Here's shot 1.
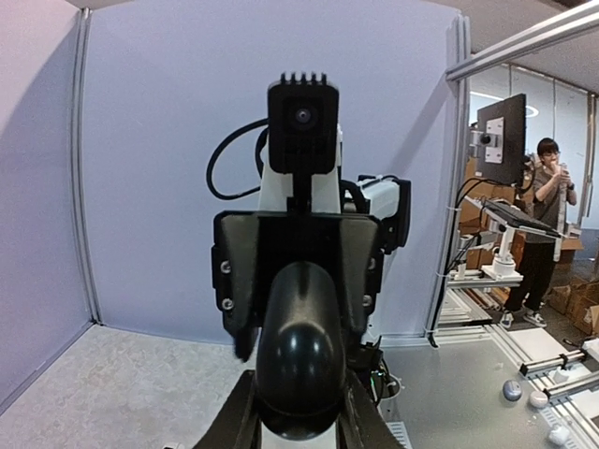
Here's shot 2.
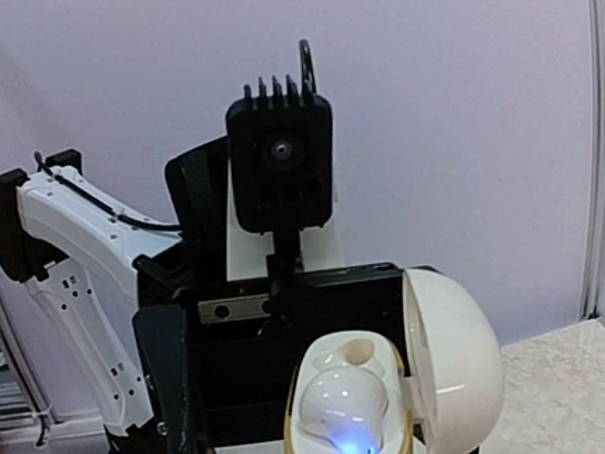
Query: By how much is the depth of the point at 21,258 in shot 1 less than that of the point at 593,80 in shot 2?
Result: 11.9 centimetres
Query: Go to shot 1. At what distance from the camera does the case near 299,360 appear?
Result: 7.6 centimetres
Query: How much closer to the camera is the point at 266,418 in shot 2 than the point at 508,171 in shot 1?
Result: 43.2 centimetres
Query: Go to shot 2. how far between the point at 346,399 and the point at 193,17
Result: 60.6 centimetres
